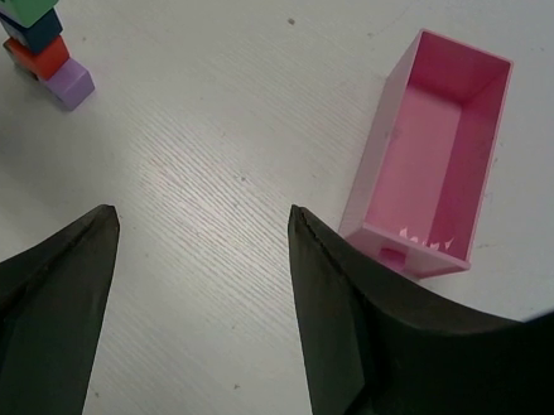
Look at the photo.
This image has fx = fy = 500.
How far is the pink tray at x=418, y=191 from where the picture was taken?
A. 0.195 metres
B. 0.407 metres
B.
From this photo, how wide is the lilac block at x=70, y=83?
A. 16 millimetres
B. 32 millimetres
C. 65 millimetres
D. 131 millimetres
B.
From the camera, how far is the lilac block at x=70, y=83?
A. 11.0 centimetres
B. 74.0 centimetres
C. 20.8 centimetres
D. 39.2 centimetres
D.
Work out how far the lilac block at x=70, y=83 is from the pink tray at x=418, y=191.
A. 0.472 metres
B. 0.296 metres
B.
